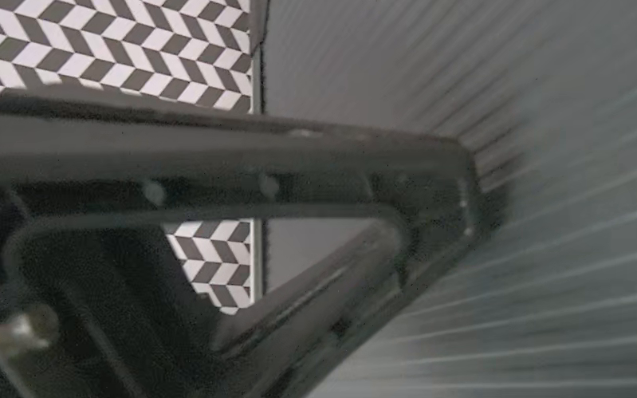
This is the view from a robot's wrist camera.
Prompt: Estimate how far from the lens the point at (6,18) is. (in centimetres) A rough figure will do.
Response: 63 cm, roughly.

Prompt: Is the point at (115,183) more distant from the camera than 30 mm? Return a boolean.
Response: True

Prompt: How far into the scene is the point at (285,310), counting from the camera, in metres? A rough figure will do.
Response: I'd estimate 0.09 m.

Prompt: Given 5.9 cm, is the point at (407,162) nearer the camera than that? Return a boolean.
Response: False

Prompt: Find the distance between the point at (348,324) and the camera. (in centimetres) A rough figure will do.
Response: It's 9 cm away.

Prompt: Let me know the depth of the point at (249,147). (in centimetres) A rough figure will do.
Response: About 8 cm from the camera.

